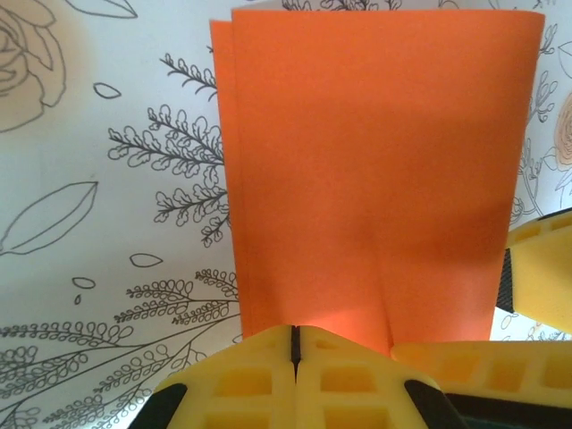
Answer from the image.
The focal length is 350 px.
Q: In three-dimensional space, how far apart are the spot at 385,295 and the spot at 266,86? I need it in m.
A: 0.075 metres
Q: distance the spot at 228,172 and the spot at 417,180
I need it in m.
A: 0.059 metres
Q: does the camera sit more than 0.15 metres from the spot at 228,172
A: no
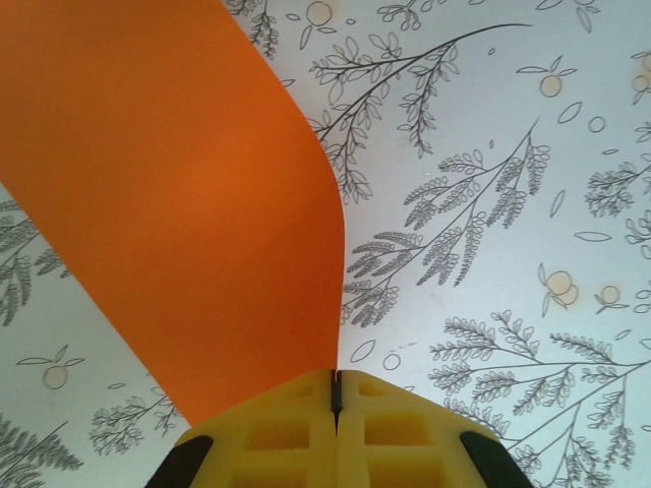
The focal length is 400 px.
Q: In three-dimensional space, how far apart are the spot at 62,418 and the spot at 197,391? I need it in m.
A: 0.049 metres
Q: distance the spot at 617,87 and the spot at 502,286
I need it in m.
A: 0.087 metres
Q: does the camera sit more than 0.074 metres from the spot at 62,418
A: yes
